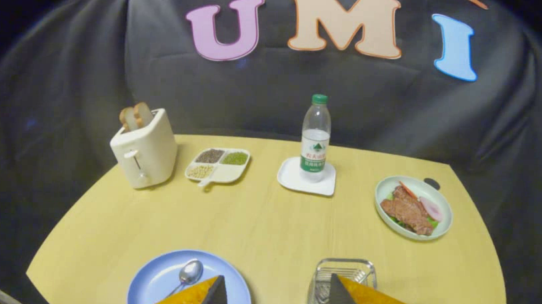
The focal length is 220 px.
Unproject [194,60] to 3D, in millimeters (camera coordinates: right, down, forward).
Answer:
(-272, -391, 691)

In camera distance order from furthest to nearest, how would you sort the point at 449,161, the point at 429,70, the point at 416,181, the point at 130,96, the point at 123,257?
the point at 130,96 → the point at 449,161 → the point at 429,70 → the point at 416,181 → the point at 123,257

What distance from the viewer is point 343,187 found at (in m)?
0.49

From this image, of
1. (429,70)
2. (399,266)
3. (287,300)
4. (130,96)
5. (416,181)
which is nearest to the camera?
(287,300)

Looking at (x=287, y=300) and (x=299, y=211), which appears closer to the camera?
(x=287, y=300)

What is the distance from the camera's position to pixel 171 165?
555 millimetres

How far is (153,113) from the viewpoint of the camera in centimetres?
60.5

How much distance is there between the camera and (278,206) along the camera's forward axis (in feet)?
1.45

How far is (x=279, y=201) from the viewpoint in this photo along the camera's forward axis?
17.88 inches

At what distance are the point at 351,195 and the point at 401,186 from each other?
0.13 m

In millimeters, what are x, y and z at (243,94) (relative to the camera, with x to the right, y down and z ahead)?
(-94, -233, 731)

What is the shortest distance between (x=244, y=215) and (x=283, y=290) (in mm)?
192

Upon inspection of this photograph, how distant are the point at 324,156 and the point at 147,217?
17.02 inches

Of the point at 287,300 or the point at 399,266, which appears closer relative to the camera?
the point at 287,300

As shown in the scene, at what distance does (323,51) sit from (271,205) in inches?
21.04

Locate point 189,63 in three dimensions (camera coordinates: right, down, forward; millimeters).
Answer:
(-292, -386, 700)

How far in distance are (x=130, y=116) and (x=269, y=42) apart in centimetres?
47.1

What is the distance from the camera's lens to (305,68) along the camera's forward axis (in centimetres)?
63.6

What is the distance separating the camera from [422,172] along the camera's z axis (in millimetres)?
554

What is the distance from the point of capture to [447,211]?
37.7 centimetres

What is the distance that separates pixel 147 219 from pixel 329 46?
719 millimetres

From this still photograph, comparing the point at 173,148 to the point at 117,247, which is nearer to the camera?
the point at 117,247

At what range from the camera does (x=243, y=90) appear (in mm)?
725
